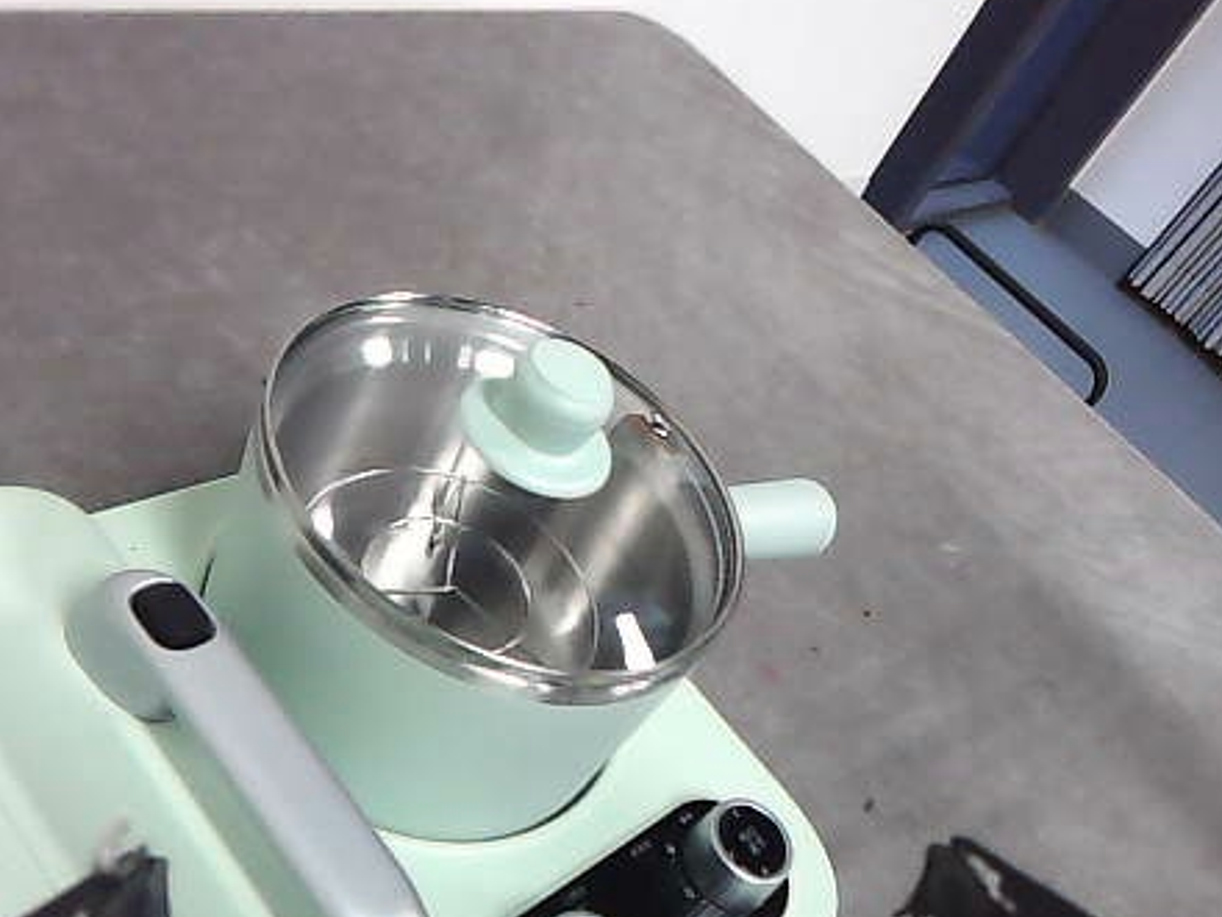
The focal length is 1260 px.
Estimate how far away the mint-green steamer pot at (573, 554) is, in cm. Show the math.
Real size ≈ 15.3 cm
Edge pixels: (286, 350), (652, 708)
Apparent size = √((652 - 286)² + (708 - 350)²) = 512 px
Depth = focal length × real size / apparent size = 1260 × 15.3 / 512 = 37.7 cm
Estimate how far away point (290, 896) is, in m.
0.314
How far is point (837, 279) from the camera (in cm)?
90.0
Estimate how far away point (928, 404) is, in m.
0.836
